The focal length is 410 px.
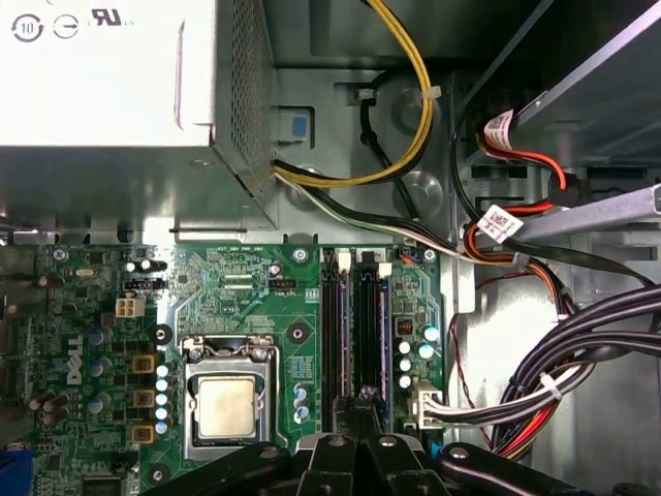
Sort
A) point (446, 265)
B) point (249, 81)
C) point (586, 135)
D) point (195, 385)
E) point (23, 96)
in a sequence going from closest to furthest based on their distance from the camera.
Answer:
point (23, 96), point (249, 81), point (586, 135), point (195, 385), point (446, 265)

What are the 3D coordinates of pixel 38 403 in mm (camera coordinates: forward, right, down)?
(212, -152, 78)

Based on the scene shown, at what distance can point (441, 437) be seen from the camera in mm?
221

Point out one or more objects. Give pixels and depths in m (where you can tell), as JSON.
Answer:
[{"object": "processor socket", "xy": [229, 404], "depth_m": 0.217}, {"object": "green motherboard", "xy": [259, 300], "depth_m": 0.227}, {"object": "cables", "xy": [578, 352]}]

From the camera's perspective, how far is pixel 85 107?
8.8 centimetres

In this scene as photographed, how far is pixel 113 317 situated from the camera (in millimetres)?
217

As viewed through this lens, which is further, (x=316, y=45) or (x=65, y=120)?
(x=316, y=45)

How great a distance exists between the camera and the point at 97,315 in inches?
8.81

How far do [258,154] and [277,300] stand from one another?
0.302 feet

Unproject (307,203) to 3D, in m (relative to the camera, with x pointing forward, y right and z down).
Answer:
(0.241, -0.013, -0.030)

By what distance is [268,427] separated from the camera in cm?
21.8

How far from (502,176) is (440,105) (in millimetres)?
56

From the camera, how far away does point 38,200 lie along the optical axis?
0.149 metres

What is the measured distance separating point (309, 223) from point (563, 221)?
13.9 cm

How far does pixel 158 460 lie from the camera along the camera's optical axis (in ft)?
0.718

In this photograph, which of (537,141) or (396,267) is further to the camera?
(396,267)

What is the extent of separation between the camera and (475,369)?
243 mm

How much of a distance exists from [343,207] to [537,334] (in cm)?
14.2
